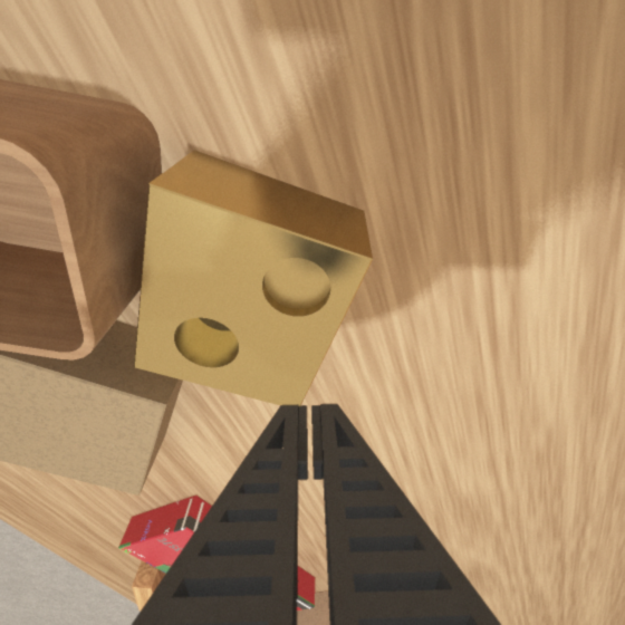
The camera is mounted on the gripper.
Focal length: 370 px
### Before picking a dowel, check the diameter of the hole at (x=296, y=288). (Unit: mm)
About 23mm.

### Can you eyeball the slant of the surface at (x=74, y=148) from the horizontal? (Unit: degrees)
About 90°.

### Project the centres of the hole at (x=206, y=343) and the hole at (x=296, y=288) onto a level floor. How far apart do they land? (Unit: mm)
About 42mm.

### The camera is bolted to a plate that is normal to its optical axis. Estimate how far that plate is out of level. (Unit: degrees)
About 36°.

